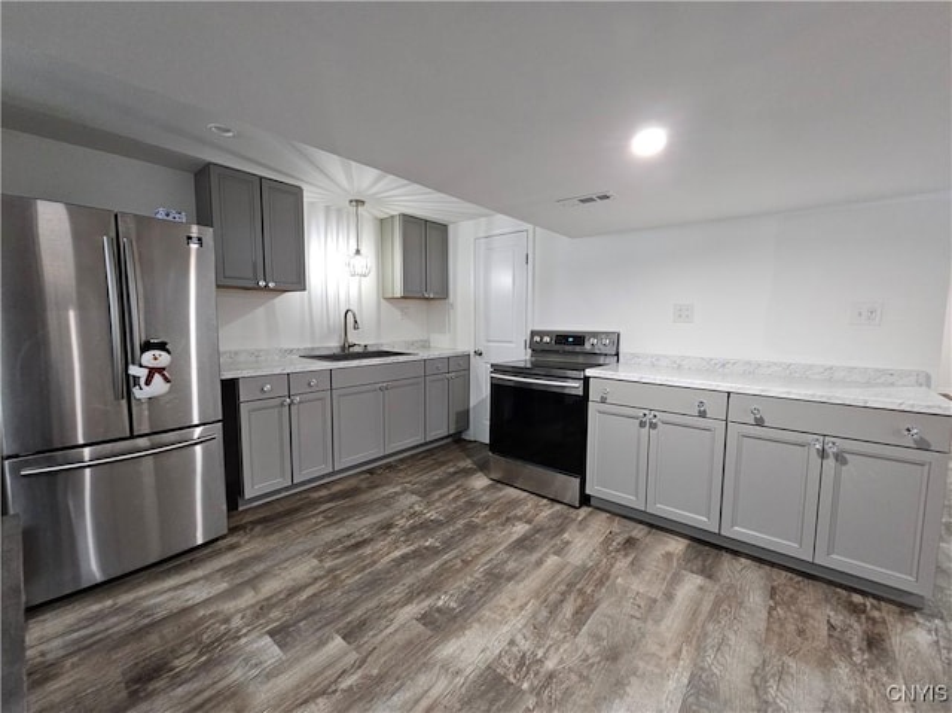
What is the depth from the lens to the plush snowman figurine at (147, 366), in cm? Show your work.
Opposite edges: (150, 339), (150, 399)
Real size parallel to the image plane ≈ 28.3 cm
Size in the image = 399 − 339 = 60 px
Focal length ≈ 400 px
Depth = focal length × real size ÷ size in the image = 400 × 28.3 ÷ 60 = 188.7 cm
